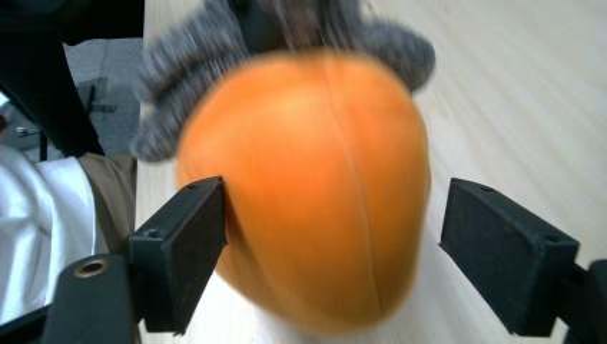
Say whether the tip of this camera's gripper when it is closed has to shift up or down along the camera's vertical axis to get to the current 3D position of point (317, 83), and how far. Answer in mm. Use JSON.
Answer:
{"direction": "up", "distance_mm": 36}

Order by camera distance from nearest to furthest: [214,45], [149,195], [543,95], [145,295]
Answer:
1. [145,295]
2. [214,45]
3. [149,195]
4. [543,95]

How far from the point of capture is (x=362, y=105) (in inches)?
4.13

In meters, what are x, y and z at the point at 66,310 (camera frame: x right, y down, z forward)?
(-0.038, 0.022, 0.050)

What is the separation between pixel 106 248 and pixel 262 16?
0.956 feet

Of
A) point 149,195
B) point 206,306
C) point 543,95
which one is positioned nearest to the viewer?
point 206,306

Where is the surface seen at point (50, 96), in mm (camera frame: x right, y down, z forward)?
(-336, -100, 411)

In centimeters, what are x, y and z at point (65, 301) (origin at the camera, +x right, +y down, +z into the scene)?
(-3.9, 2.1, 5.1)

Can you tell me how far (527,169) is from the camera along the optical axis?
232mm

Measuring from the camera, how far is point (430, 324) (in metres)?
0.177

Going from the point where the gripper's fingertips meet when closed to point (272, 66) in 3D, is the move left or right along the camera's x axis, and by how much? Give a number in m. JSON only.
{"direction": "left", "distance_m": 0.020}

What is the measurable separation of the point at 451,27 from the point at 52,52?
46.5cm

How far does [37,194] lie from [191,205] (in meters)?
0.310

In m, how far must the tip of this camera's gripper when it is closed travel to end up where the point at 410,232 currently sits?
0.034

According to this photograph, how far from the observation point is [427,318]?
0.179 meters

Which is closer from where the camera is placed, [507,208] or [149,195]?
[507,208]

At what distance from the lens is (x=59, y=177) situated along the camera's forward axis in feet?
1.063

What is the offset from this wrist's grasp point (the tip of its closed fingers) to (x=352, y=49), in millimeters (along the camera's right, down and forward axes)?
(10, -53, 6)

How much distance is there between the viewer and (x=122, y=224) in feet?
1.052

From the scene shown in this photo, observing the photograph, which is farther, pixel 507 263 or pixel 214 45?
pixel 214 45

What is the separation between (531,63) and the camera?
0.300 metres

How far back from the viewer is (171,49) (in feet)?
0.405

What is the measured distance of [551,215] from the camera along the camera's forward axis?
8.30 inches

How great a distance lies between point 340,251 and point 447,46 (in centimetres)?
29.8

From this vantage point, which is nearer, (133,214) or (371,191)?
(371,191)

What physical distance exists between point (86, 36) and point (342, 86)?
4.898 feet

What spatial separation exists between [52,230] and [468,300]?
0.334 meters
